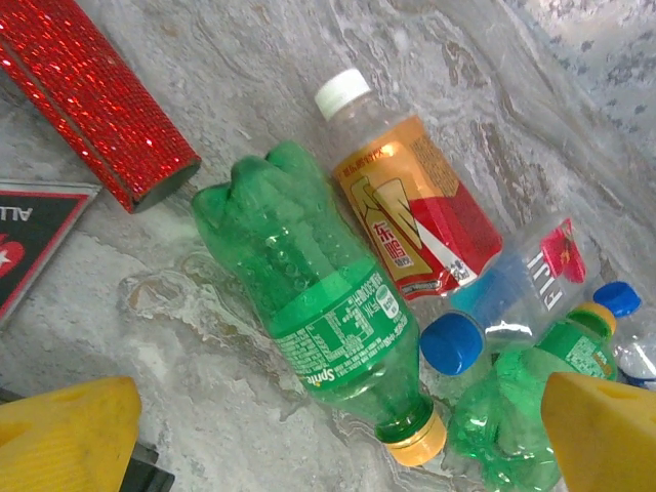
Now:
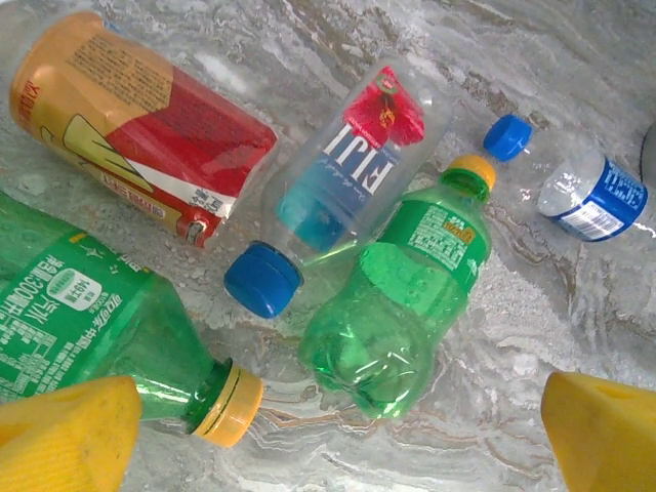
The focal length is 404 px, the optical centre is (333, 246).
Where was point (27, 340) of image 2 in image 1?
[357, 325]
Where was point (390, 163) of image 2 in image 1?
[560, 292]
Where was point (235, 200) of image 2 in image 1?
[476, 277]
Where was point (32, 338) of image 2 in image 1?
[360, 325]
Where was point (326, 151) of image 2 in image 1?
[528, 266]
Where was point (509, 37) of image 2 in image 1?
[620, 220]
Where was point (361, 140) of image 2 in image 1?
[547, 267]
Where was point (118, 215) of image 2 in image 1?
hidden
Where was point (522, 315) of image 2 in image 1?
hidden
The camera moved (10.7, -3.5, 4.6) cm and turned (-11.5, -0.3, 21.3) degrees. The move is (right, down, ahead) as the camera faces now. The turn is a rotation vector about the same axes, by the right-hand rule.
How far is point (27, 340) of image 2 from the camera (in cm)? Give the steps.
Match in image 1: (357, 325)
Lens distortion: small
Without the rotation = (357, 325) rotated by (11.5, 0.3, -21.3) degrees = (371, 231)
Shift in x = 371 - 27 = 344 px
Pixels from centre = 371 - 333 = 38 px
Depth = (focal length * move right - pixels from centre * move ahead) / shift = (404 * 10.7 - 38 * 4.6) / 344 = (4322.8 - 174.8) / 344 = 4148 / 344 = 12.1 cm
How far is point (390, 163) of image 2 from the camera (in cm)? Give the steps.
Match in image 1: (560, 292)
Lens distortion: small
Without the rotation = (560, 292) rotated by (11.5, 0.3, -21.3) degrees = (553, 125)
Shift in x = 553 - 390 = 163 px
Pixels from centre = 553 - 333 = 220 px
Depth = (focal length * move right - pixels from centre * move ahead) / shift = (404 * 10.7 - 220 * 4.6) / 163 = (4322.8 - 1012) / 163 = 3310.8 / 163 = 20.3 cm
